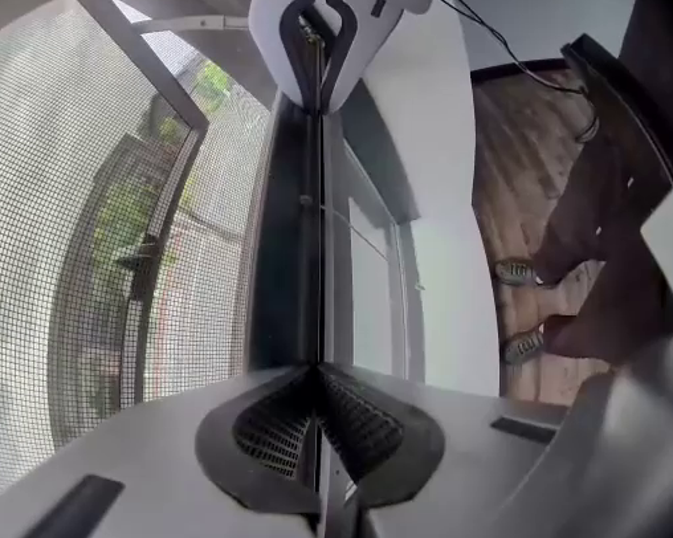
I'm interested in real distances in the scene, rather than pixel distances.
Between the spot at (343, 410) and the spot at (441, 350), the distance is 91 centimetres.
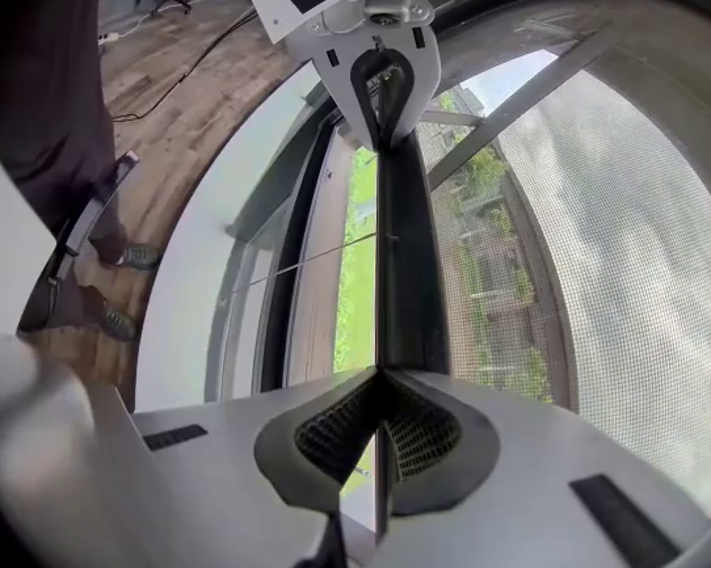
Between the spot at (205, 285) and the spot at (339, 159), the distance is 90 centimetres.
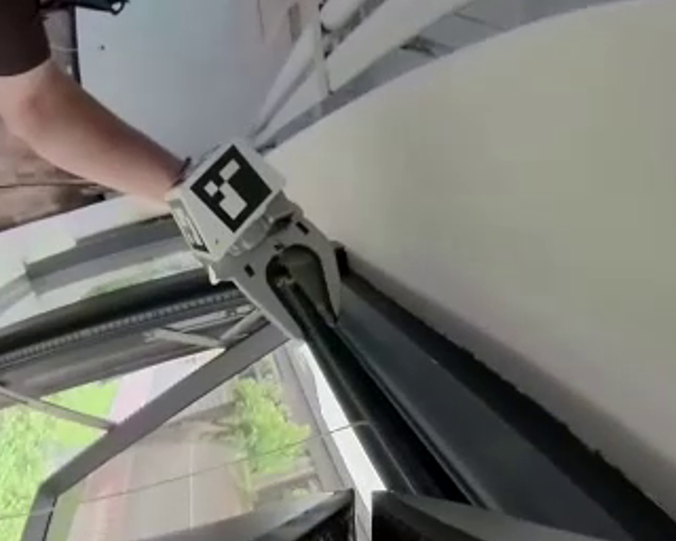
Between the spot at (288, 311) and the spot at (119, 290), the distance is 41 centimetres.
